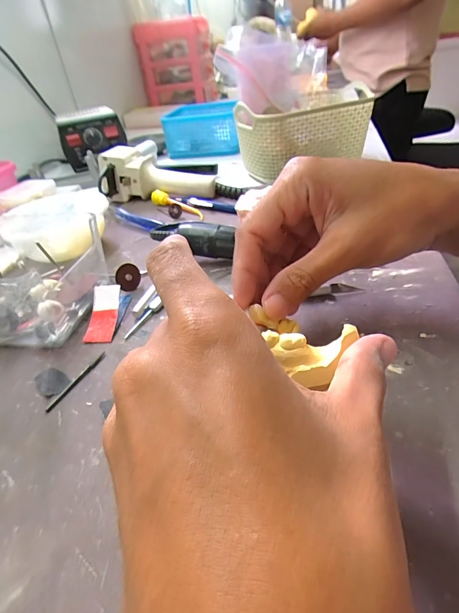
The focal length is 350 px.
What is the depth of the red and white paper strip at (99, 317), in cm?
25.5
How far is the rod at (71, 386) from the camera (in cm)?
21.7
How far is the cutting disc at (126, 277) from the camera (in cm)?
28.8
